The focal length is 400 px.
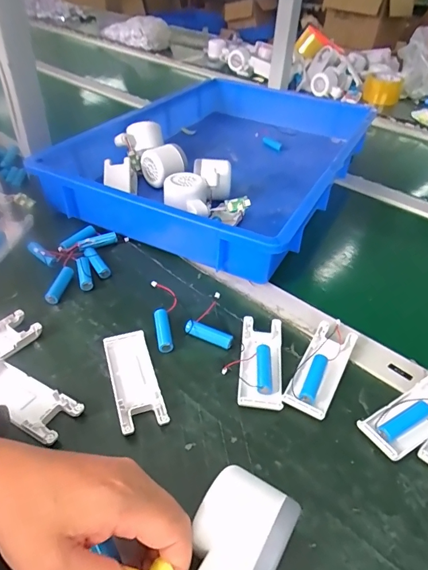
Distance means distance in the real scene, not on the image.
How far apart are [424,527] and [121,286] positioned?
362 millimetres

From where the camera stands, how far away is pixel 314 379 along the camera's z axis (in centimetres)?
37.2

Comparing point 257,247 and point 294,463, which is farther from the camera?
point 257,247

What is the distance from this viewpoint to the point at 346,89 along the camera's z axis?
40.51 inches

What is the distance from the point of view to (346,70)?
1.084 metres

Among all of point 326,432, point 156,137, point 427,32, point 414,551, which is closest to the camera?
point 414,551

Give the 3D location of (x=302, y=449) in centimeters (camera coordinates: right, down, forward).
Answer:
(7.3, 13.6, 33.3)

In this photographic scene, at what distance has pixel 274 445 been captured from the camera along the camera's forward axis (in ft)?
1.102

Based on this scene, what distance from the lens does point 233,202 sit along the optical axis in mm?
523

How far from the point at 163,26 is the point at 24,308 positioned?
3.893 ft

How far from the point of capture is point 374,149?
46.96 inches

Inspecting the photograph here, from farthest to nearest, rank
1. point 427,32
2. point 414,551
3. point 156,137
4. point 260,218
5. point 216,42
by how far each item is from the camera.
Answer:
point 216,42 > point 427,32 > point 156,137 > point 260,218 > point 414,551

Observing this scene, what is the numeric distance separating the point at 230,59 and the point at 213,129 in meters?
0.480

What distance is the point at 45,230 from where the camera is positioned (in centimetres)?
54.4

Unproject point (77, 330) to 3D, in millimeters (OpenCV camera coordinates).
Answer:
(-142, 47, 418)

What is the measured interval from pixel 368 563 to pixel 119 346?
265mm

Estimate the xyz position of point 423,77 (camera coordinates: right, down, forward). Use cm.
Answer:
(54.1, -53.5, 104.1)

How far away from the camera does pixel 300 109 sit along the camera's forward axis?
0.828m

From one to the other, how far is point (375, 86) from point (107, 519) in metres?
1.123

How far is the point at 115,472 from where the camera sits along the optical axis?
0.231 meters

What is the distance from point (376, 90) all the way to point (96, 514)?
1118mm

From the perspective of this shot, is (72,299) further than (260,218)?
No

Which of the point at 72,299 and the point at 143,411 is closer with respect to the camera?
the point at 143,411
